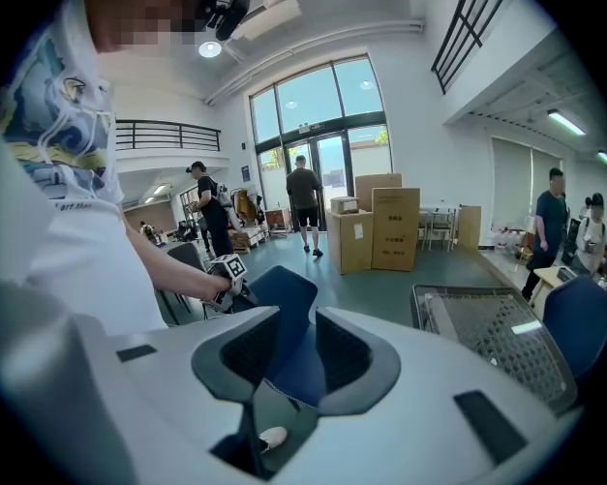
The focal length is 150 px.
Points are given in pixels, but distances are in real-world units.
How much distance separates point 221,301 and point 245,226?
393.2 centimetres

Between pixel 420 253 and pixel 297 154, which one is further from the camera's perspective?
pixel 297 154

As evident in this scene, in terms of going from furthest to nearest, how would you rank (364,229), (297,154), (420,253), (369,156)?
1. (297,154)
2. (369,156)
3. (420,253)
4. (364,229)

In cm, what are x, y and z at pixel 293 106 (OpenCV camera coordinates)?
(-23.8, -360.2, 303.5)

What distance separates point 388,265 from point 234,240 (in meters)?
3.20

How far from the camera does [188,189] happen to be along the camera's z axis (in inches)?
195.07

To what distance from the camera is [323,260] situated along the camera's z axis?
243.2 cm

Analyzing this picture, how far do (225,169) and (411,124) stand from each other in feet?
17.43

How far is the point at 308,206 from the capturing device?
2446 mm

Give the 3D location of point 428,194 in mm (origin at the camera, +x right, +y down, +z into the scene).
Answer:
(2612, -996, 2440)

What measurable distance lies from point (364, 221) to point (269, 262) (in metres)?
1.73

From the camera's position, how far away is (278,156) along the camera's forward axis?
3.71 m

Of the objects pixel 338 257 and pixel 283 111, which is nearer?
pixel 338 257

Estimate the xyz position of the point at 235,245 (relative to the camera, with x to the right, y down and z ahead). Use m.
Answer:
(-1.637, 0.074, 3.338)

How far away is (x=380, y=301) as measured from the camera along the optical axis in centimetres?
139.6

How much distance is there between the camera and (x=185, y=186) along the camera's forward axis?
4.75 m

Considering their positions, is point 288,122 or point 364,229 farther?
point 288,122

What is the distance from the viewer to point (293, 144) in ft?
11.25

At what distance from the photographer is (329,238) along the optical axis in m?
2.36

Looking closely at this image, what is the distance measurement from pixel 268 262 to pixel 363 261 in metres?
1.60

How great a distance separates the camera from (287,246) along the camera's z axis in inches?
130.64

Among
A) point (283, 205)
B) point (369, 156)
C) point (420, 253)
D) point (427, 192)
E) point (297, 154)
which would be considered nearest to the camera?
point (420, 253)

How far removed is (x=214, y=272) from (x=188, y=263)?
1456 millimetres
